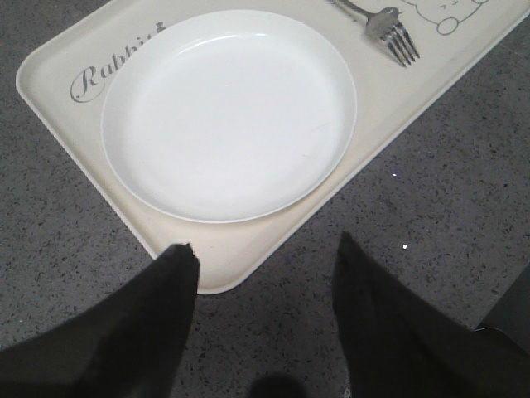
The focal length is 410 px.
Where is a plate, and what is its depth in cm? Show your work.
Position in the image: (228, 118)
Opposite edges: (102, 134), (355, 98)
Size in pixels = √((355 − 102)² + (134 − 98)²) = 256 px
Actual size ≈ 18.2 cm
Distance from the camera = focal length × actual size / size in pixels = 410 × 18.2 / 256 = 29.1 cm
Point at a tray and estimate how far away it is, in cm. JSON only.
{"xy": [63, 79], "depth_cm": 34.3}
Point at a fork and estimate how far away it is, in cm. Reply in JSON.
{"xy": [385, 28], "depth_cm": 33.0}
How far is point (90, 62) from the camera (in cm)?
34.9
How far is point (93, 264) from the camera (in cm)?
27.0
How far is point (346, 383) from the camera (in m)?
0.226
